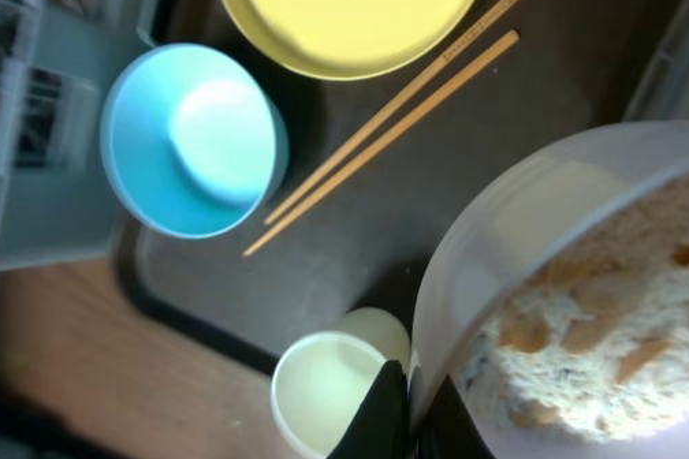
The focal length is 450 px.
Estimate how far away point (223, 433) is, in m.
0.351
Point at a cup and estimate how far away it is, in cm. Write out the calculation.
Position in the image: (327, 368)
Opposite edges: (280, 431), (390, 315)
Size in the image = √((390 - 280)² + (431 - 315)²) = 160 px
Physical size ≈ 9.9 cm
Depth = focal length × physical size / size in the image = 450 × 9.9 / 160 = 27.8 cm
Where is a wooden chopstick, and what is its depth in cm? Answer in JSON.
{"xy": [510, 38], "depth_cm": 28.0}
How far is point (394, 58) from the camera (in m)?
0.295
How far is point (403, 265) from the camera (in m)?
0.311
